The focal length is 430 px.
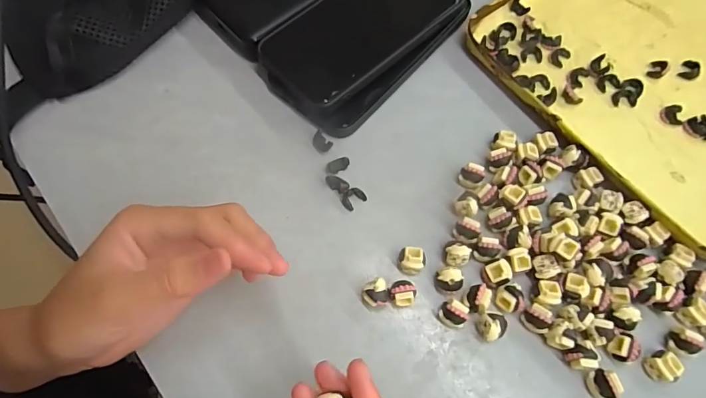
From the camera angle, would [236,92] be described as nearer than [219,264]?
No

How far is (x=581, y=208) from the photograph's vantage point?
0.278 m

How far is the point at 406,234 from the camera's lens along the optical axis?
0.931 ft

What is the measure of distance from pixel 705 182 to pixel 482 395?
0.213 metres

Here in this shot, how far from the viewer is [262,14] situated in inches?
12.78

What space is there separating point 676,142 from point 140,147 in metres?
0.384

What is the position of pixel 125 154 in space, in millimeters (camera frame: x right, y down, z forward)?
(-162, -32, 306)

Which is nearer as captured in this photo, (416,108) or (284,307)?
(284,307)

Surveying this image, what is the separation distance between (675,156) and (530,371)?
0.187 metres

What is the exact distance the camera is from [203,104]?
322mm

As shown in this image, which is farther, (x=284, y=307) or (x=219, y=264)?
(x=284, y=307)

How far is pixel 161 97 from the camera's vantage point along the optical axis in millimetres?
323

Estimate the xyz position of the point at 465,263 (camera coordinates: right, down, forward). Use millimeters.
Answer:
(70, 40, 268)

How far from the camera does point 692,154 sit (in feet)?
0.998

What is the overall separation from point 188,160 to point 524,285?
0.793 ft

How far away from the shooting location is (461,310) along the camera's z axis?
251 millimetres

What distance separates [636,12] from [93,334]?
0.444m

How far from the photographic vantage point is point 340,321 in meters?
0.262

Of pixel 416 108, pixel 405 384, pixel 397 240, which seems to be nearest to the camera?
pixel 405 384

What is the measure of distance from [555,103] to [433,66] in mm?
94

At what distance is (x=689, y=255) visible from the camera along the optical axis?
26.5 centimetres

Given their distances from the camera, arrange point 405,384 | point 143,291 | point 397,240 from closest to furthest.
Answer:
point 143,291 → point 405,384 → point 397,240

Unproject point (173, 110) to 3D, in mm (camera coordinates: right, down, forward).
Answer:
(-134, -66, 319)
